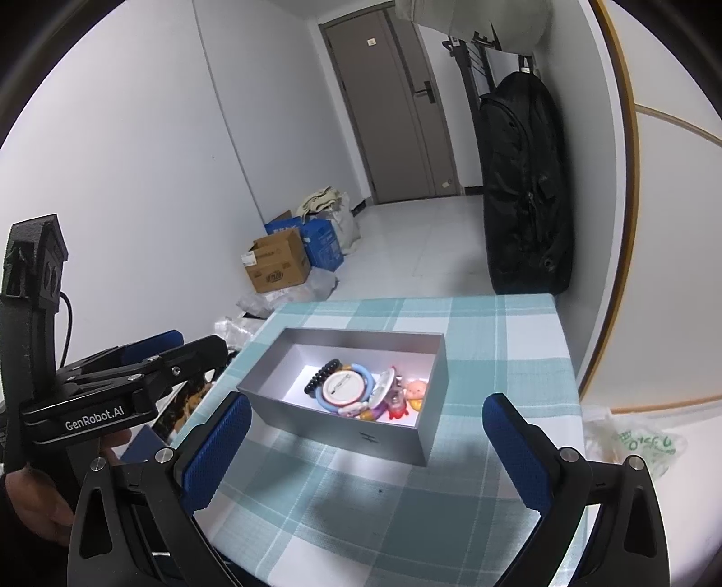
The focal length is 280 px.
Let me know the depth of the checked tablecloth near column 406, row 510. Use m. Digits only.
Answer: 0.17
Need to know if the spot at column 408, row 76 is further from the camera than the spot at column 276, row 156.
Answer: Yes.
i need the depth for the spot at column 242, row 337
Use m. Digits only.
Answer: 1.09
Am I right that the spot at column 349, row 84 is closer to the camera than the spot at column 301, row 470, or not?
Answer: No.
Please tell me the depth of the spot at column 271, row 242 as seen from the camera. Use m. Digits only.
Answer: 1.27
